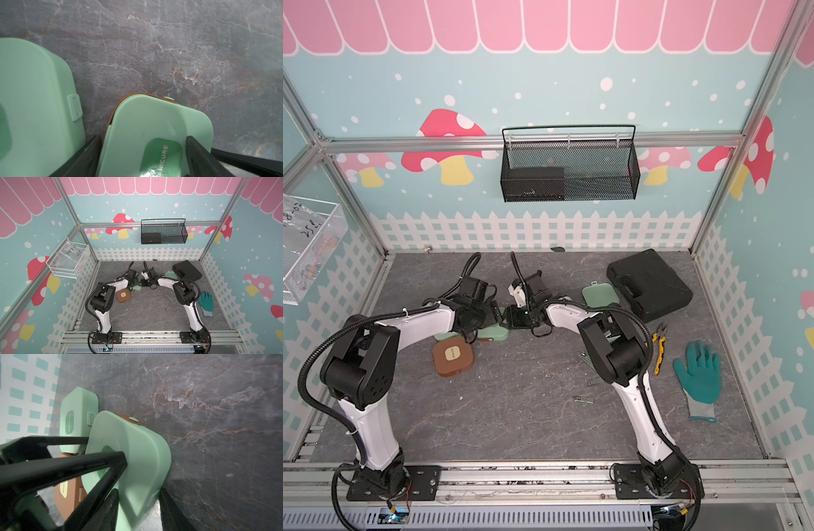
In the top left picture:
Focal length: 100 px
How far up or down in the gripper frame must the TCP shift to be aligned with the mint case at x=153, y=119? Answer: 2.3 cm up
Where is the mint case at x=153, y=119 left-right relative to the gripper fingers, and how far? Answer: 1.0 cm to the right
